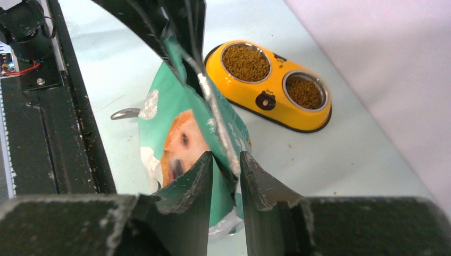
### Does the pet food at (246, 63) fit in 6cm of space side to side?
No

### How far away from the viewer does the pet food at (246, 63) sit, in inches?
That's 23.6in.

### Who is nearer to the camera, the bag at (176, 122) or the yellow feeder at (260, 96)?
Should be the bag.

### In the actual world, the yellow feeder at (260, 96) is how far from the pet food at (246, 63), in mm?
The distance is about 101mm.

